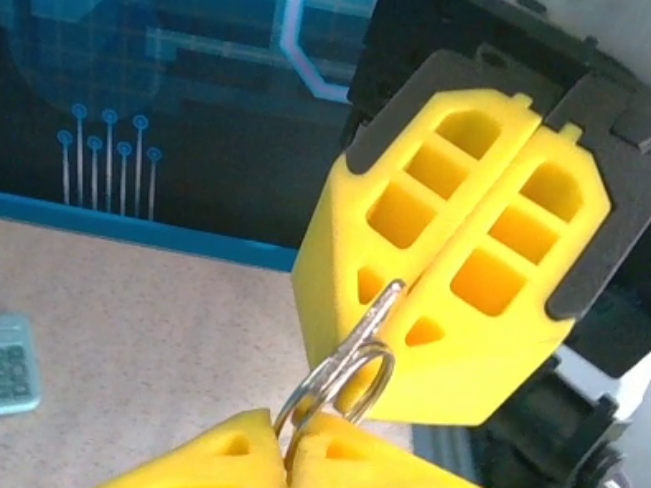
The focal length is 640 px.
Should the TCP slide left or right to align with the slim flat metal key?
right
